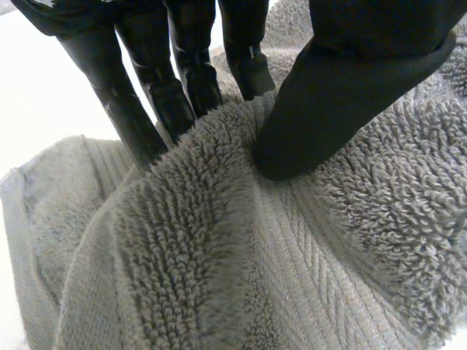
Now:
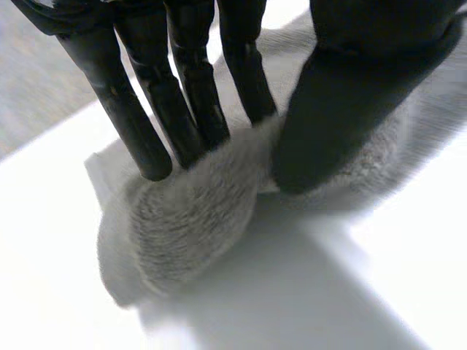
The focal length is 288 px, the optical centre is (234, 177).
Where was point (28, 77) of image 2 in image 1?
out of view
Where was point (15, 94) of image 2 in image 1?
out of view
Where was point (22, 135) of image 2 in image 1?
out of view
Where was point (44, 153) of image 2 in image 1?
out of view
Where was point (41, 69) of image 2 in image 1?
out of view
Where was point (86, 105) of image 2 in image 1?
out of view
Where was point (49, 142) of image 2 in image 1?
out of view
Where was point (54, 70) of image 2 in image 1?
out of view
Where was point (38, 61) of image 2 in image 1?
out of view
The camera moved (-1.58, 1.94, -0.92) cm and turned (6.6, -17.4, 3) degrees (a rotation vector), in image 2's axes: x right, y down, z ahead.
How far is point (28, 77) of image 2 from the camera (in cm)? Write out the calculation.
Match in image 1: out of view, so can't triangulate
Depth ≈ 56.2 cm
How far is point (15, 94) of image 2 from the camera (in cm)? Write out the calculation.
Match in image 1: out of view, so can't triangulate
Depth ≈ 56.4 cm
